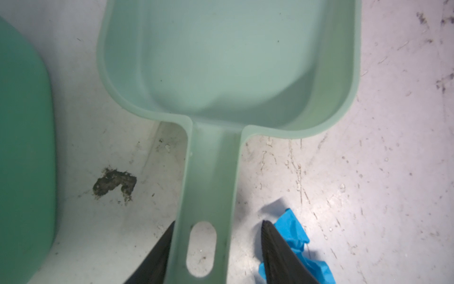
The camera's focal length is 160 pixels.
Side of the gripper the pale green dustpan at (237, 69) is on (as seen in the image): right
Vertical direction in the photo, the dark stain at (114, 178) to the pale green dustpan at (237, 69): up.
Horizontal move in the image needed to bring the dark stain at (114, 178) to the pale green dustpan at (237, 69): right.
